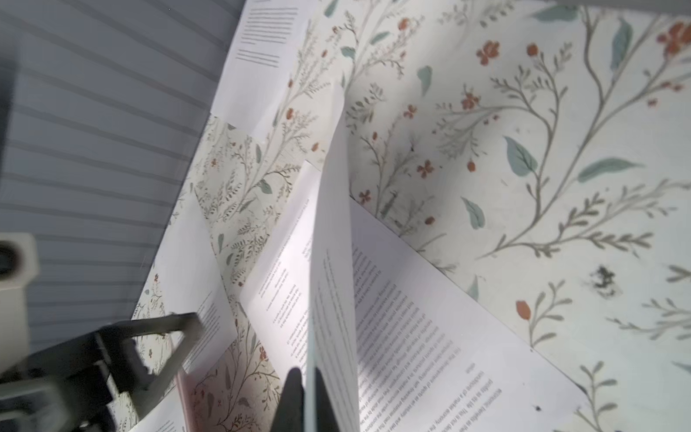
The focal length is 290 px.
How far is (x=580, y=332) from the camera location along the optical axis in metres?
0.194

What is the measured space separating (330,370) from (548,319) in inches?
6.74

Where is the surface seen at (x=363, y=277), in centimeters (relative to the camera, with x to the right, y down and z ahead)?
(1.5, 5.5, 28.7)

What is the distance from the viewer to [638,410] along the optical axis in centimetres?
17.7

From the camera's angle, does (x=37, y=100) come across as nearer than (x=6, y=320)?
No

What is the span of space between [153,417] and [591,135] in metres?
0.729

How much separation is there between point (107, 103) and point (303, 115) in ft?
1.220

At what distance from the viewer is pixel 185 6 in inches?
18.27

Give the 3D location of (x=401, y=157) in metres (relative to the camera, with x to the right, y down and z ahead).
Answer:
(0.049, -0.051, 0.281)

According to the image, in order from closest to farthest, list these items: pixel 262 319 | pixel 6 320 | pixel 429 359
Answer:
1. pixel 6 320
2. pixel 429 359
3. pixel 262 319

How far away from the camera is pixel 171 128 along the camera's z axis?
0.546 meters

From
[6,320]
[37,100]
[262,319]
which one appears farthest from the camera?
[37,100]

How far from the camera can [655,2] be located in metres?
0.198

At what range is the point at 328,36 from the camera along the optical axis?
363 mm

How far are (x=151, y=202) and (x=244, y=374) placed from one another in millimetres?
431

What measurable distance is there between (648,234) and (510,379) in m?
0.111

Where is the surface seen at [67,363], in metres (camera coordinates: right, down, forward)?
(-0.177, 0.088, 0.164)

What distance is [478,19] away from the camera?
0.255m

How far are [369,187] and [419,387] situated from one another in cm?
16.8

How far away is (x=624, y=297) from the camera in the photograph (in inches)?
7.30

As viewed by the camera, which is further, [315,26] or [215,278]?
[215,278]

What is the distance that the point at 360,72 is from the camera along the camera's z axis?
0.324 meters

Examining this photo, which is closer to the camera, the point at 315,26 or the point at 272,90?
the point at 315,26
